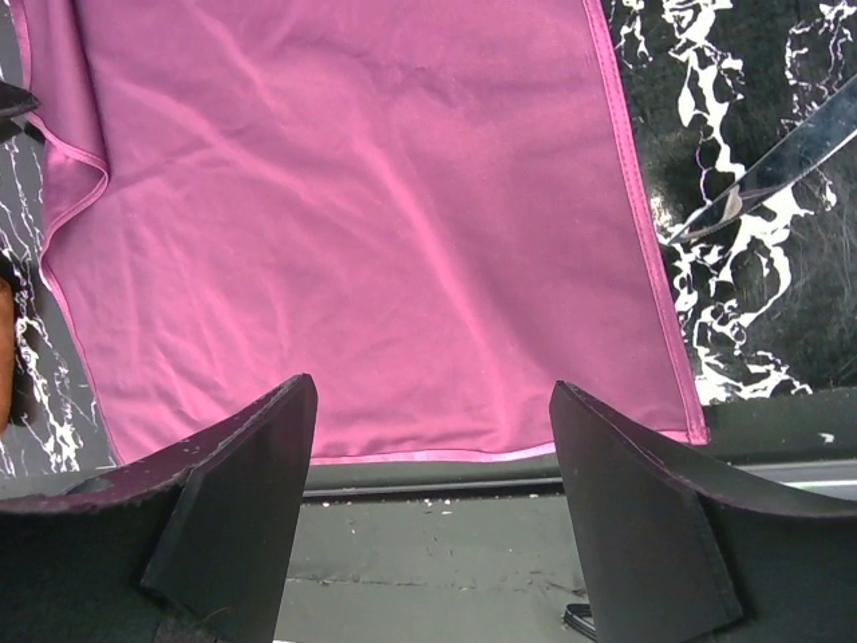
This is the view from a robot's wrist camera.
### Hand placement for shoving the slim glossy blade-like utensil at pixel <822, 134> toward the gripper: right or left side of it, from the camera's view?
Right.

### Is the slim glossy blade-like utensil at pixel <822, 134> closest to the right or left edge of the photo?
Right.

